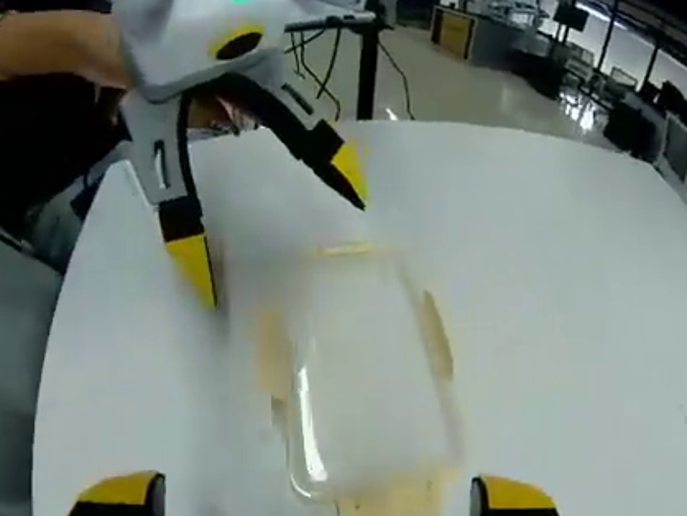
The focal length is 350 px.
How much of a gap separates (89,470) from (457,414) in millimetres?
250

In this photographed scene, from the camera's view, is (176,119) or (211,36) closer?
(211,36)

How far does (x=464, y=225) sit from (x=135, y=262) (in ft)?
1.022

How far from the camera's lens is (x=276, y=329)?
0.769ft

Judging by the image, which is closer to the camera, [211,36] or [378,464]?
[211,36]

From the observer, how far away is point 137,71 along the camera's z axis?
0.129 m

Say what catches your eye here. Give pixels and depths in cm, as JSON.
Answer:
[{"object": "container", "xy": [360, 387], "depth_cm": 21.0}, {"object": "yellow latch", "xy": [380, 502], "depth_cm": 15.9}]

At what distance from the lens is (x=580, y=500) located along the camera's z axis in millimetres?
154

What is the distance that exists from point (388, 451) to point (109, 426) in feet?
0.610

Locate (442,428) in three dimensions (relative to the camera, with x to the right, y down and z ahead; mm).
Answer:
(65, 105, 193)

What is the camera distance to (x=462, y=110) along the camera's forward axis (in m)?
2.430

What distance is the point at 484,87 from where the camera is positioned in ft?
9.866

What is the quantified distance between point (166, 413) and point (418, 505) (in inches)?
6.60

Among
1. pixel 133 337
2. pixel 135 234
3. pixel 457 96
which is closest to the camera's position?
pixel 133 337

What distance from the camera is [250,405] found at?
19.5cm

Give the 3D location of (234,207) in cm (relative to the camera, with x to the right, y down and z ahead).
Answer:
(-10.5, -5.1, 32.4)

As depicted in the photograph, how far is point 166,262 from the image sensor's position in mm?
272

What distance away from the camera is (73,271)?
0.851 feet
